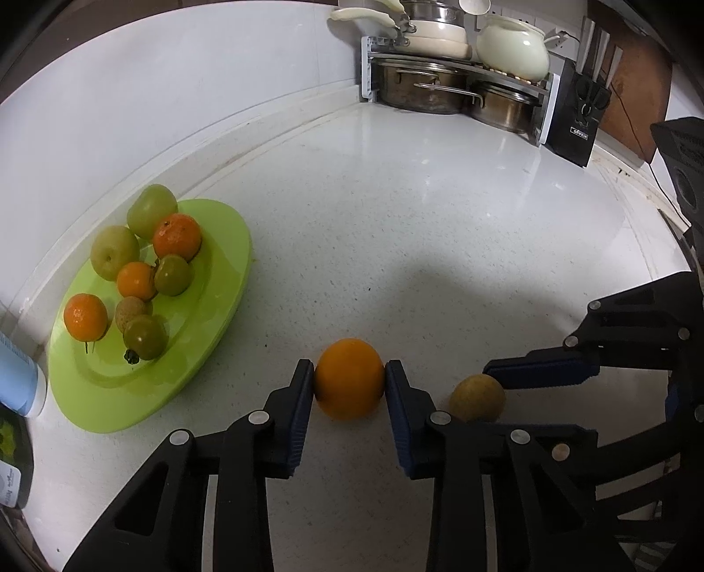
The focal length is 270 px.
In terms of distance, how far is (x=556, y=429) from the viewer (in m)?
0.068

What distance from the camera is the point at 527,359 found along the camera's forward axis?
4.09 inches

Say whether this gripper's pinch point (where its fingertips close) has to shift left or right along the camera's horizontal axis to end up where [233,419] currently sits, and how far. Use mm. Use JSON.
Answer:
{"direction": "left", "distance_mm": 60}

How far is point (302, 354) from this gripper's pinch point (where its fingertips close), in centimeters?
3.1

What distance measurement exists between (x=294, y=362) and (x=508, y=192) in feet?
0.941

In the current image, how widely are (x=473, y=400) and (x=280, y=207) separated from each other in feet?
0.724

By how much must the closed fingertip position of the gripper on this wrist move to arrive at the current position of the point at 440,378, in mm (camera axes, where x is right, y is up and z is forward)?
(50, -8, 4)

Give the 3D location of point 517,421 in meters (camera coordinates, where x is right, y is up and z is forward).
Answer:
(0.092, -0.066, 0.115)

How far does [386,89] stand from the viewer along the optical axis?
44.6 cm

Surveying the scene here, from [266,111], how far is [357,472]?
446 millimetres

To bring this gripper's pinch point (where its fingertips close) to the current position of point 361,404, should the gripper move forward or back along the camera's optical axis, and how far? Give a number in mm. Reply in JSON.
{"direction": "back", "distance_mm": 23}

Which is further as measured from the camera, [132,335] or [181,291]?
[181,291]

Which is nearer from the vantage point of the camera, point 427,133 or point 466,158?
point 466,158

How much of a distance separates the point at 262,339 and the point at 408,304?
9.2 cm

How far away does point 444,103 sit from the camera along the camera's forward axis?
42.7 cm

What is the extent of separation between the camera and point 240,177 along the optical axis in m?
0.285

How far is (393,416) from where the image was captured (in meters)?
0.095

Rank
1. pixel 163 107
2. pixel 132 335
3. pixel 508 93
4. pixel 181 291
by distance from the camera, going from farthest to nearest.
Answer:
1. pixel 508 93
2. pixel 163 107
3. pixel 181 291
4. pixel 132 335

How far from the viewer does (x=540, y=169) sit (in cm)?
31.0

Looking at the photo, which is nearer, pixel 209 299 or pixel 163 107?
pixel 209 299

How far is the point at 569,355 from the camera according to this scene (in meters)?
0.087

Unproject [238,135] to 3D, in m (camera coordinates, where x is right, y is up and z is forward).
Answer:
(-0.152, 0.227, 0.303)

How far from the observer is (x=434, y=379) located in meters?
0.135

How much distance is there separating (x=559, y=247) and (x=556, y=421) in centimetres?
16.9

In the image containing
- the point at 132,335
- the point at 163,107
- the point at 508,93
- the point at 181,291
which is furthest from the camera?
the point at 508,93

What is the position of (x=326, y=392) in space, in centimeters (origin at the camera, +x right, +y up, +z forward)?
(-0.9, -3.9, 10.7)

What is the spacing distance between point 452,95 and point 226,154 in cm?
45.8
